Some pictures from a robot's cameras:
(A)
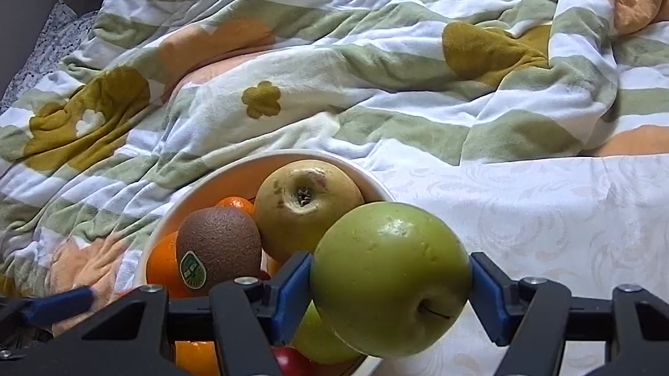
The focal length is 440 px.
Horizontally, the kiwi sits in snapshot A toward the left.
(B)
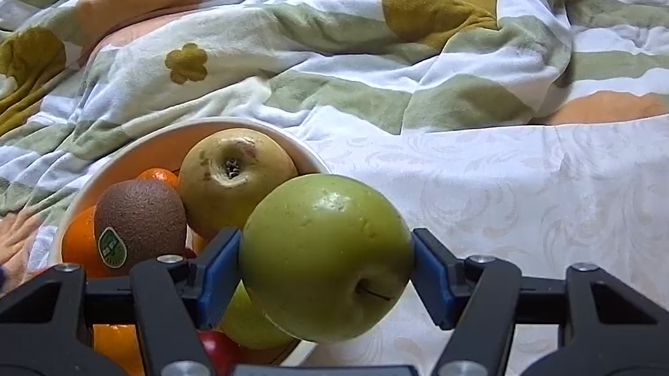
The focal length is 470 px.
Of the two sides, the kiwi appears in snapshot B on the left.
